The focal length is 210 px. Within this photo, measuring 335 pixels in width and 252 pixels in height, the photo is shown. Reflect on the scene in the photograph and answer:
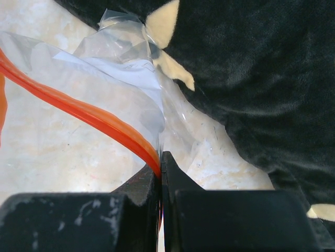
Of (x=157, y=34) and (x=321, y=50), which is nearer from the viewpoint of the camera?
(x=321, y=50)

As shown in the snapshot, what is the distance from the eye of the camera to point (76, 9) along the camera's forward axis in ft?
0.935

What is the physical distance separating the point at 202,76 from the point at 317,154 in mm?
168

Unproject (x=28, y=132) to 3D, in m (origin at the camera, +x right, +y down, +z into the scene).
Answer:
(-0.199, 0.007, 0.291)

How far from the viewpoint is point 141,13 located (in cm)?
24.8

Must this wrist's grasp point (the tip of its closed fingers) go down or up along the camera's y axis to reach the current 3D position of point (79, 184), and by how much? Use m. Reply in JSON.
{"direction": "down", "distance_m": 0.064}

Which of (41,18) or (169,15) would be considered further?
(41,18)

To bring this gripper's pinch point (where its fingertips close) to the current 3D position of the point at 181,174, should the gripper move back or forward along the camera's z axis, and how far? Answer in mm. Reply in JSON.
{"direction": "back", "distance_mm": 49}

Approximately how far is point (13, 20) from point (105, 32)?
0.664 ft

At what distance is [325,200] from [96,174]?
0.324 m

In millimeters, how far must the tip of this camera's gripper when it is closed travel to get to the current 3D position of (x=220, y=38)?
153

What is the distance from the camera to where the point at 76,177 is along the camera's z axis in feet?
0.990

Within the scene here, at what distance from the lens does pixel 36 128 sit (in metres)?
0.294

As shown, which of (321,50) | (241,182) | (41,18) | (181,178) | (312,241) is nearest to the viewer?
(312,241)

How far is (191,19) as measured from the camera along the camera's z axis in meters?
0.225

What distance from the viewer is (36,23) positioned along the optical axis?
304 mm

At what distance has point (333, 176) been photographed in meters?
0.245

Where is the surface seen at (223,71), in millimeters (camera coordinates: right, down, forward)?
(68, -68, 250)

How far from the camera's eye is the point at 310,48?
195 millimetres

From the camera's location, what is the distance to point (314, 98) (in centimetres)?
21.2

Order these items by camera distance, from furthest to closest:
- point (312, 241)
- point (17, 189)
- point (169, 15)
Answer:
1. point (17, 189)
2. point (169, 15)
3. point (312, 241)

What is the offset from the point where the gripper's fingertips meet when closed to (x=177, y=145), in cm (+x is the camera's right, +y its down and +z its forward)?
(2.0, 0.9, 19.1)

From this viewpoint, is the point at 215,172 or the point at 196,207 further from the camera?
the point at 215,172

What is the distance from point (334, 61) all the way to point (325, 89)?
0.089 ft

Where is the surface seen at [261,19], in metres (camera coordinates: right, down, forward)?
(0.094, -0.108, 0.203)

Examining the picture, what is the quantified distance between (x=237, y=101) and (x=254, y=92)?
0.026 metres

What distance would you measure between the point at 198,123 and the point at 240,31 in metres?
0.168
